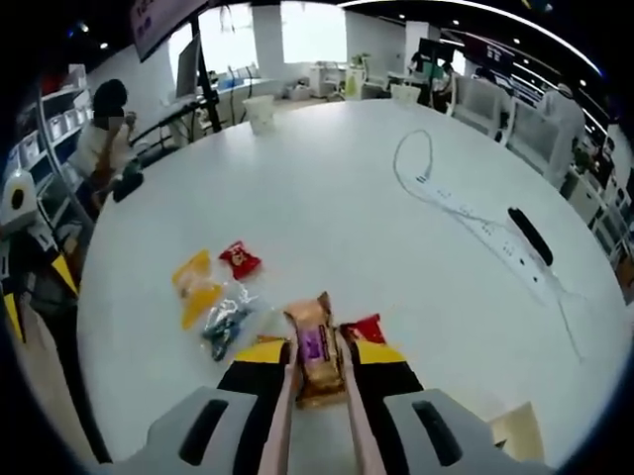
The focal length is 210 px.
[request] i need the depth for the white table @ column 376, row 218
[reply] 234 millimetres.
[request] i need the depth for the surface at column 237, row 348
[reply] 139 millimetres.
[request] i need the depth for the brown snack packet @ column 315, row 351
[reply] 127 millimetres.
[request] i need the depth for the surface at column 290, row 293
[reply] 179 millimetres.
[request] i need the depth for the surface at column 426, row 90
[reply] 2596 millimetres.
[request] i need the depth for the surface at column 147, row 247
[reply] 217 millimetres.
